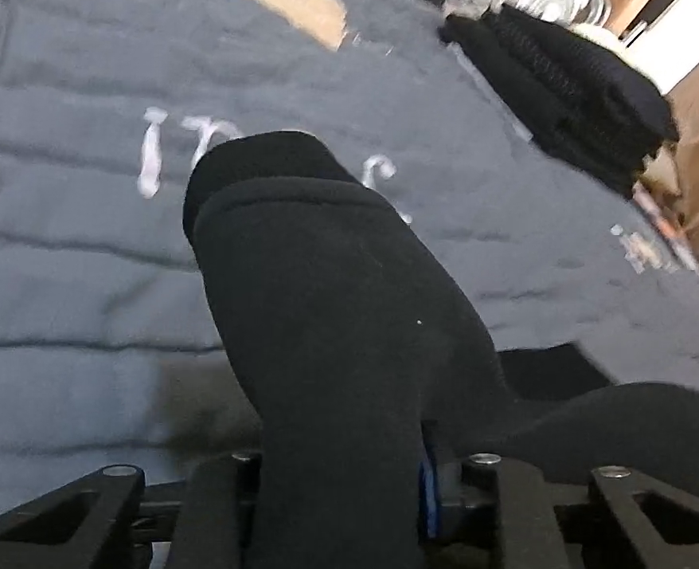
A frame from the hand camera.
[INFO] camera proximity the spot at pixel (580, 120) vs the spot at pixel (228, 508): the spot at pixel (228, 508)
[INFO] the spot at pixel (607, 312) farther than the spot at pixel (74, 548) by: 41 cm
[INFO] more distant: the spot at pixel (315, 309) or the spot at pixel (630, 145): the spot at pixel (630, 145)
